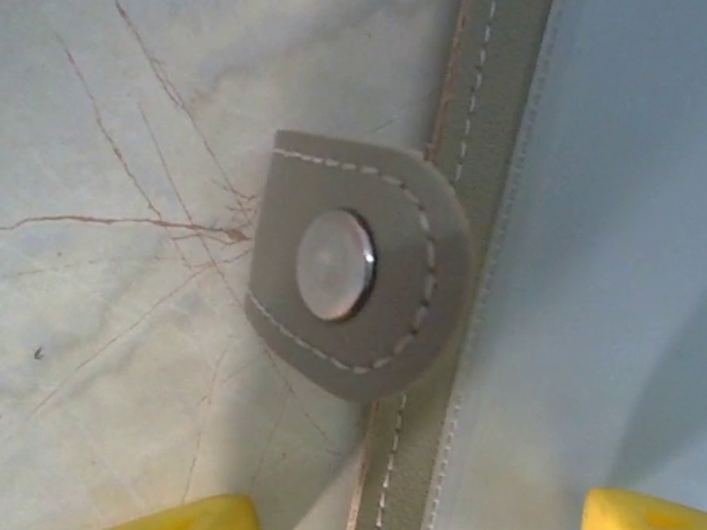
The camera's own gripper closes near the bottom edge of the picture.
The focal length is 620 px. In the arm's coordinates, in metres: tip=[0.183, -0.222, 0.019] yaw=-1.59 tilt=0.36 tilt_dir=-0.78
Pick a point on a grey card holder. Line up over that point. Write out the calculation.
Grey card holder: at (631, 277)
Spot straight below the gripper: (412, 517)
Error right in the image: about 0.033 m
Error up in the image: about 0.036 m
Image right, in the arm's axes = (cos(yaw), sin(yaw)) = (cos(-1.59), sin(-1.59)) = (-0.019, -1.000)
Image up, in the arm's axes = (-sin(yaw), cos(yaw)) = (1.000, -0.019)
Move = error right * image right + error up * image up = 0.033 * (-0.019, -1.000) + 0.036 * (1.000, -0.019) = (0.035, -0.034) m
New position = tip + move = (0.183, -0.222) + (0.035, -0.034) = (0.218, -0.256) m
Length of the move = sqrt(0.035^2 + (-0.034)^2) = 0.049 m
Lined up already (within 0.02 m)? 0.049 >= 0.02, so no
